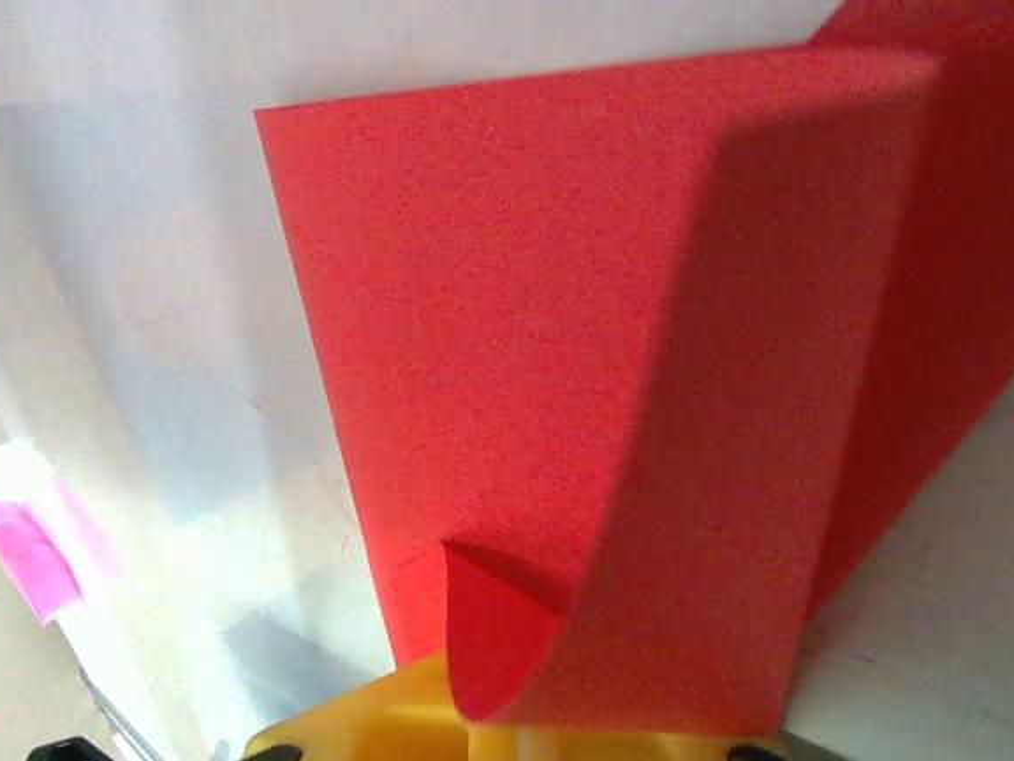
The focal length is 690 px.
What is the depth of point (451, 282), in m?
0.068
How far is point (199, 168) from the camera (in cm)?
10.1
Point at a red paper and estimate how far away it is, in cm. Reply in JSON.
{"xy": [590, 286], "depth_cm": 5.6}
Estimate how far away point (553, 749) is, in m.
0.064
